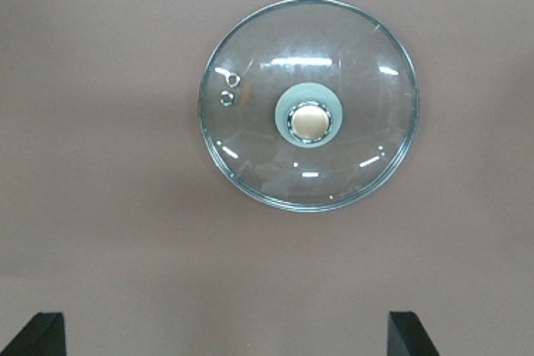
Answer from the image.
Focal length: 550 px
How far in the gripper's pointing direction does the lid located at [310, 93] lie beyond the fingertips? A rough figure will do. 42 cm
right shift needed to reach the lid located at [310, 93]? yes
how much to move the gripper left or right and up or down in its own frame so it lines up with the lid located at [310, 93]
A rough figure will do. right by 6 cm and up by 5 cm
